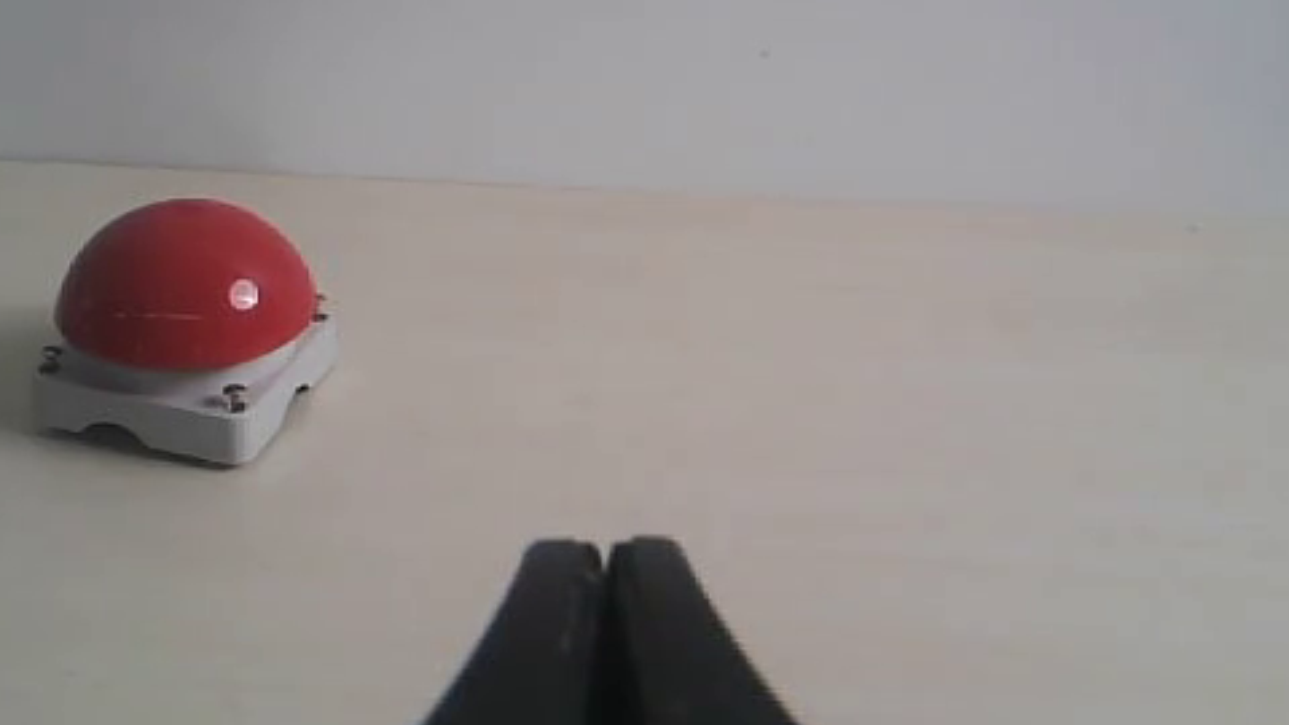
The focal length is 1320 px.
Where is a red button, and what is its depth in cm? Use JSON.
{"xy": [186, 280], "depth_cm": 45.7}
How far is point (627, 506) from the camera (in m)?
0.462
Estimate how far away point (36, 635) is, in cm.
39.3
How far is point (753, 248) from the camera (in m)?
0.648
